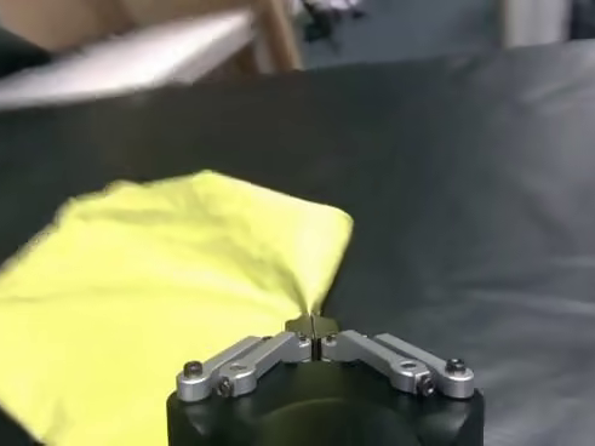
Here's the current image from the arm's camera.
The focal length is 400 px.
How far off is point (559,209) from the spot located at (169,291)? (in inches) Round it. 10 inches
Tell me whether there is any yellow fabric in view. Yes, there is a piece of yellow fabric on the left side of the photo.
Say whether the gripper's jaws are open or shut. The gripper's jaws are shut, with their tips together.
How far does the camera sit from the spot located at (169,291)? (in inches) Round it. 11 inches
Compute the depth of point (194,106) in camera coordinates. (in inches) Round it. 24 inches
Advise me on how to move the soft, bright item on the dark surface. Pinch it firmly near an edge and lift it slowly so that it doesn't slip or bunch up.
